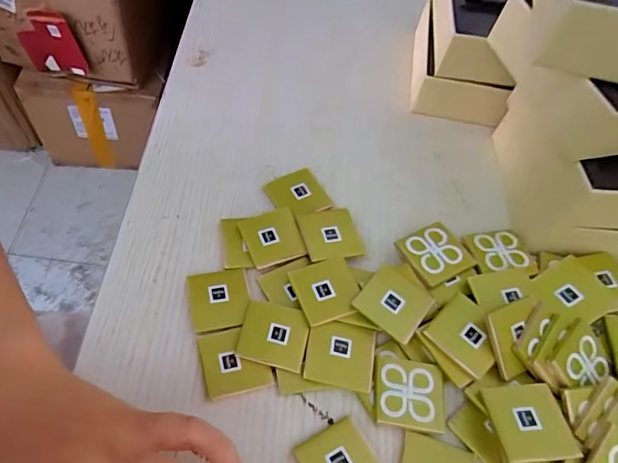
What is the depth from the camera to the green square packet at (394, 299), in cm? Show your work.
Edges: (367, 281), (422, 321)
Real size parallel to the image plane ~ 3.9 cm
Size in the image = sqrt((422 - 367)**2 + (321 - 281)**2) = 68 px
Focal length ~ 450 px
Depth = focal length * real size / size in the image = 450 * 3.9 / 68 = 25.8 cm
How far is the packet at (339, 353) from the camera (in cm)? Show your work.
Edges: (305, 357), (374, 357)
Real size parallel to the image plane ~ 3.8 cm
Size in the image = 374 - 305 = 69 px
Depth = focal length * real size / size in the image = 450 * 3.8 / 69 = 24.8 cm
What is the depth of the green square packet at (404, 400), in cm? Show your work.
Edges: (409, 360), (409, 430)
Real size parallel to the image plane ~ 3.7 cm
Size in the image = 430 - 360 = 70 px
Depth = focal length * real size / size in the image = 450 * 3.7 / 70 = 23.8 cm
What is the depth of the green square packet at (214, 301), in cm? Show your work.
Edges: (188, 306), (249, 296)
Real size parallel to the image plane ~ 3.6 cm
Size in the image = sqrt((249 - 188)**2 + (306 - 296)**2) = 62 px
Depth = focal length * real size / size in the image = 450 * 3.6 / 62 = 26.1 cm
